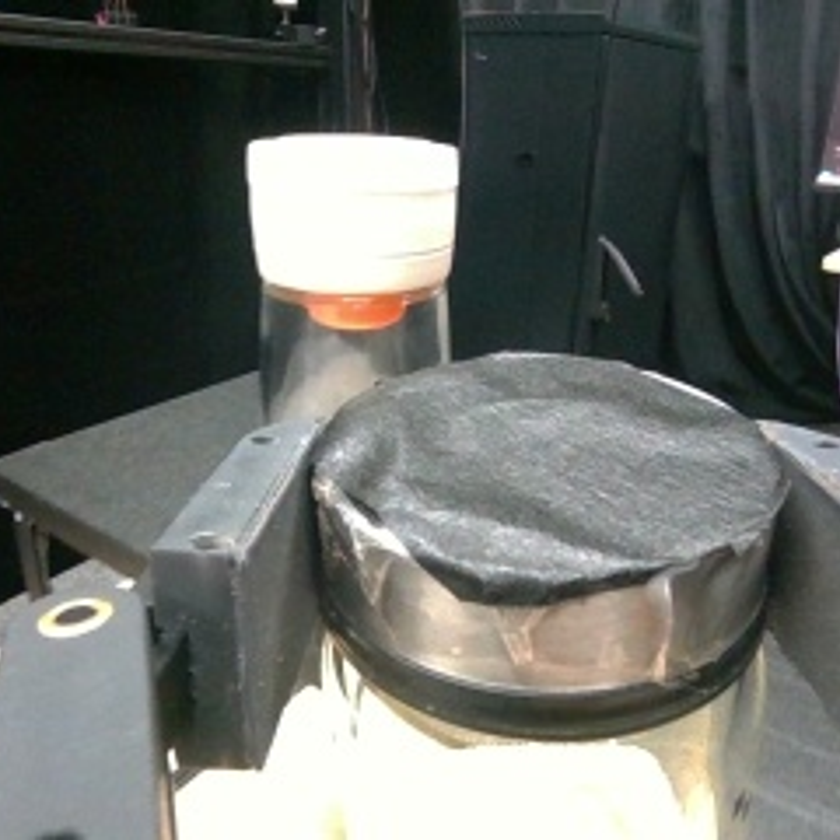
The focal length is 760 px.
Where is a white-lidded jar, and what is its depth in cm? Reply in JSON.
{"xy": [351, 194], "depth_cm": 18.7}
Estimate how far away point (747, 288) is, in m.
2.138
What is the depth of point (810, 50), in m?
1.907
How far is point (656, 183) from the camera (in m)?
1.895
